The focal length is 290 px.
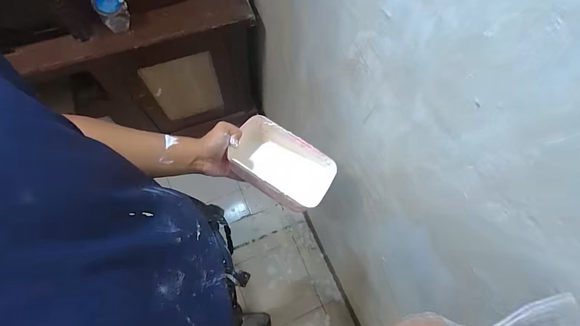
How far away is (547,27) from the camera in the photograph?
234mm

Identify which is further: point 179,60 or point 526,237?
point 179,60

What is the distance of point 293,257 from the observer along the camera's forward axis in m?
1.251

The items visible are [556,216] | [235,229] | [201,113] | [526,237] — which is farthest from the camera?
[235,229]

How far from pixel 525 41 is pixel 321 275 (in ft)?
3.729

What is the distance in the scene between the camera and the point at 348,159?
697mm

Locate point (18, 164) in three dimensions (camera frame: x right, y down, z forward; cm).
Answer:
(-17.9, 0.1, 18.3)

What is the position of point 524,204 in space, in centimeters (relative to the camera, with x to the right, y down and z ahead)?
(24.1, 4.3, 30.6)

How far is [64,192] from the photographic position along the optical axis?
20.5 cm

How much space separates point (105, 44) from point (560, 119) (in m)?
0.957

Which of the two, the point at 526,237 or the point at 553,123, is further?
the point at 526,237

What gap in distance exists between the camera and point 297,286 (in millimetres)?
1207

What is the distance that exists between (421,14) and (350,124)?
0.983ft

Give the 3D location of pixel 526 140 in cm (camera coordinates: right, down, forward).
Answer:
(22.2, -2.1, 27.9)

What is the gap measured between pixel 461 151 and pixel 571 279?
158mm

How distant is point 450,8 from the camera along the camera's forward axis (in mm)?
299

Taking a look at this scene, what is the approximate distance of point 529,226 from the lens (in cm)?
31.0

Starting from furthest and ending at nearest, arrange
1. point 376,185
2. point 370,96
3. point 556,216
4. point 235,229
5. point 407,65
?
point 235,229 > point 376,185 > point 370,96 > point 407,65 > point 556,216

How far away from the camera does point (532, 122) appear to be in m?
0.270

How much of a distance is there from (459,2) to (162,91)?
930mm

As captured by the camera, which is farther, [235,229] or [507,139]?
[235,229]

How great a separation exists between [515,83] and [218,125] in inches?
15.22

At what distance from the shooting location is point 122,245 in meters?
0.235
